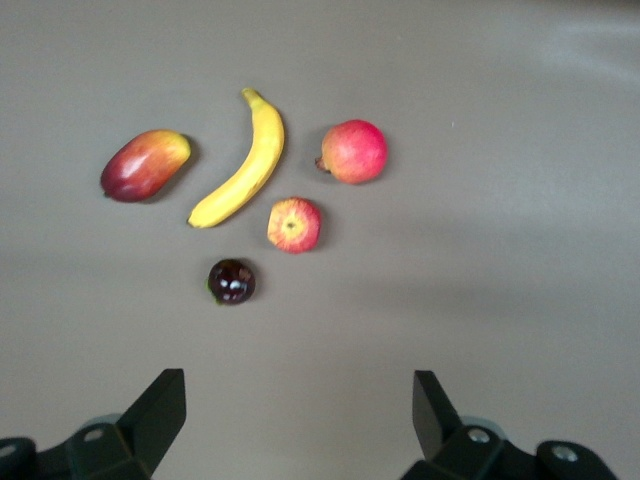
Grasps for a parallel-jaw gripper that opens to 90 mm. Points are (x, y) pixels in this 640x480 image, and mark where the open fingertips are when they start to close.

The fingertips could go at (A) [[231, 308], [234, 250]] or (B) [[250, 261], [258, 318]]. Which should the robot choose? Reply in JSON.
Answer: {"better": "A", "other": "slips"}

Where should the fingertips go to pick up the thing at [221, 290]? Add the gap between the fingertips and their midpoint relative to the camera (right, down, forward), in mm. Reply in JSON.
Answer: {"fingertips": [[213, 256], [254, 303]], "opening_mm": 82, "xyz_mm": [-117, 47, 511]}

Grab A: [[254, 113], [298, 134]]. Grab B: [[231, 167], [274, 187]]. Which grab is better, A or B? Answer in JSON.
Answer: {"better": "B", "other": "off_balance"}

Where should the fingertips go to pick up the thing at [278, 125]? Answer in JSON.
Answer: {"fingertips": [[235, 164], [277, 183]]}

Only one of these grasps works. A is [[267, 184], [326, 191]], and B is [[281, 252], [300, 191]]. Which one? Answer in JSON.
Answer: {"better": "B", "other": "slips"}

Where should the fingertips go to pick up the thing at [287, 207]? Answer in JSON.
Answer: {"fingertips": [[275, 195], [317, 253]]}

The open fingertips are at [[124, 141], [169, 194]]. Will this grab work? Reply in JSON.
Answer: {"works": true}

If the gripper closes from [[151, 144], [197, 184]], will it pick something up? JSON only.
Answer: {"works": false, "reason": "finger_hits_object"}

